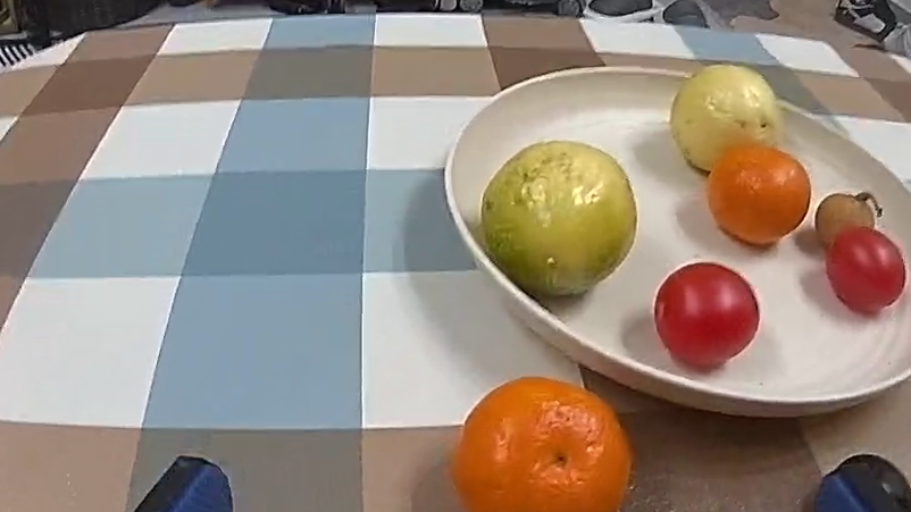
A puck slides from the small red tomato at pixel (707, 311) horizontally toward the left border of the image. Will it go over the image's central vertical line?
yes
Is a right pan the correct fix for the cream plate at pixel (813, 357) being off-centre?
yes
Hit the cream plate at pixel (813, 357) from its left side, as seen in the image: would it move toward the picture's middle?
no
